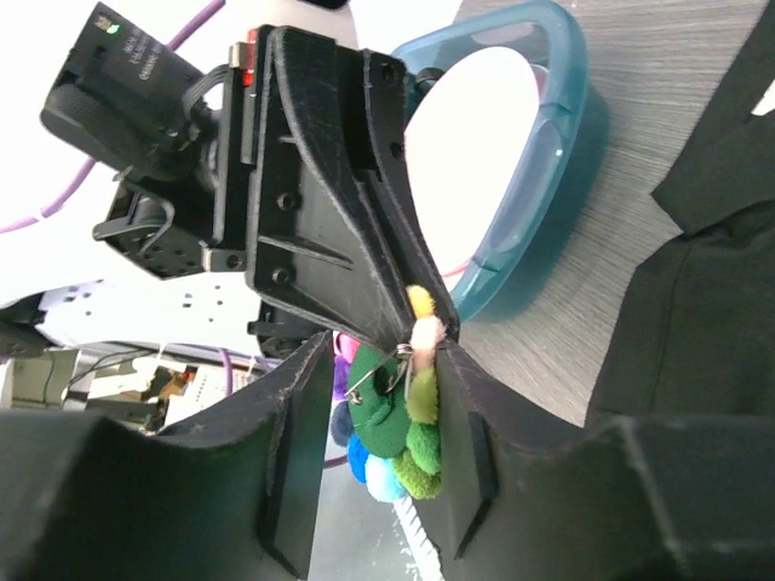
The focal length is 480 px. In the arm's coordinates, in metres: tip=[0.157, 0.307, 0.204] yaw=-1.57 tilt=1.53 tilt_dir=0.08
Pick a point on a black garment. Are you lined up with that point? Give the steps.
Black garment: pixel (693, 344)
Where the gripper would land if it went straight down: (388, 349)
Error right in the image ≈ 0.014 m
Error up in the image ≈ 0.045 m
Image right, in the arm's axes = (cos(yaw), sin(yaw)) = (cos(-1.57), sin(-1.57)) = (0.001, -1.000)
Image up, in the arm's axes = (-sin(yaw), cos(yaw)) = (1.000, 0.001)
Move = error right × image right + error up × image up = 0.014 × (0.001, -1.000) + 0.045 × (1.000, 0.001) = (0.045, -0.014) m
Target = tip + move = (0.157, 0.307) + (0.045, -0.014) = (0.202, 0.293) m
Length of the move = √(0.045² + (-0.014)²) = 0.047 m
Lined up (within 0.02 m)? 0.047 ≥ 0.02, so no
